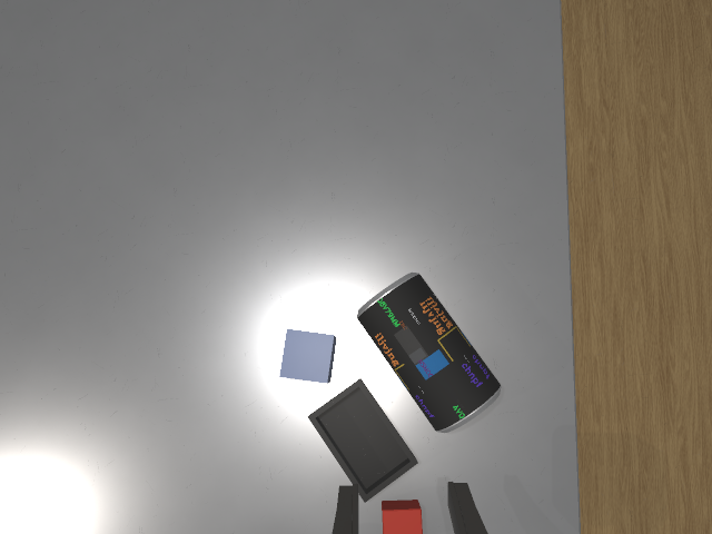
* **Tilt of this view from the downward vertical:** 10°
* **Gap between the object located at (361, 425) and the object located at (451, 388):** 0.027 meters
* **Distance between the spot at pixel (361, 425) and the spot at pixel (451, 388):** 0.099 meters
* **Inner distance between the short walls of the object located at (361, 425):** 0.074 meters
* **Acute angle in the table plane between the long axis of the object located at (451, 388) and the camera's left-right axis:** 55°
